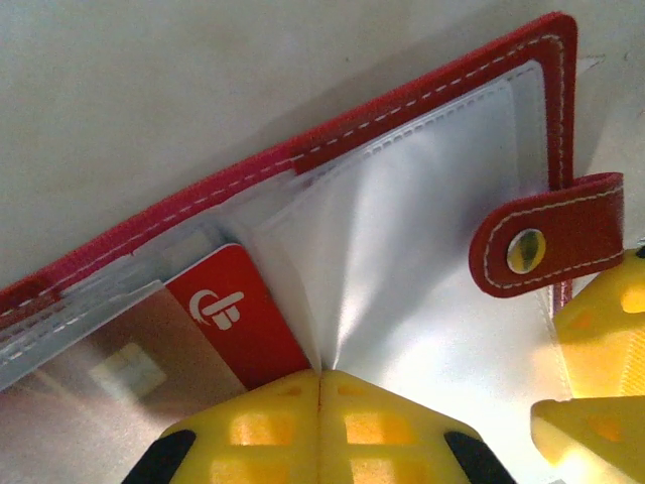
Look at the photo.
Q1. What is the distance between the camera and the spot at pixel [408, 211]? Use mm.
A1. approx. 80mm

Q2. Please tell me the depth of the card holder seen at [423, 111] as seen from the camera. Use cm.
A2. approx. 7.3cm

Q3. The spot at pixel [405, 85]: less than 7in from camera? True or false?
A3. true

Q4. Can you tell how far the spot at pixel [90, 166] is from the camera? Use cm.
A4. approx. 6.1cm

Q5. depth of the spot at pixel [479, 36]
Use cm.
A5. approx. 7.4cm

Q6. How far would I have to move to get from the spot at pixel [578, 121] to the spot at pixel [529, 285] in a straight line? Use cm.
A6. approx. 4.1cm

